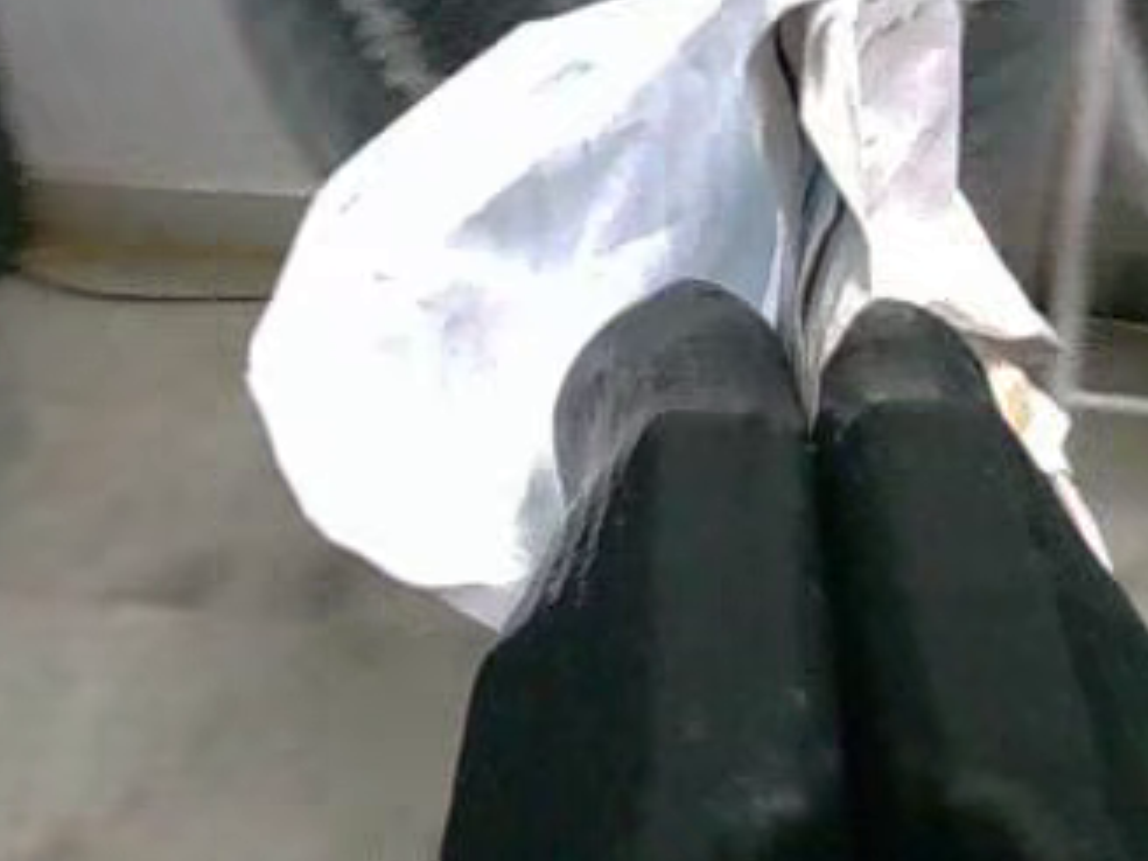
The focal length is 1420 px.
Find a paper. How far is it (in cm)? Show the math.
Pixel: (628, 218)
Opposite edges: (255, 337), (957, 161)
Span in pixels = sqrt((957 - 255)^2 + (337 - 161)^2) = 724 px
Actual span: about 6.2 cm
Depth = focal length * actual span / span in pixels = 1420 * 6.2 / 724 = 12.2 cm
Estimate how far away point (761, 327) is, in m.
0.091
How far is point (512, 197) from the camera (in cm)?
11.9
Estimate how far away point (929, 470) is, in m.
0.071
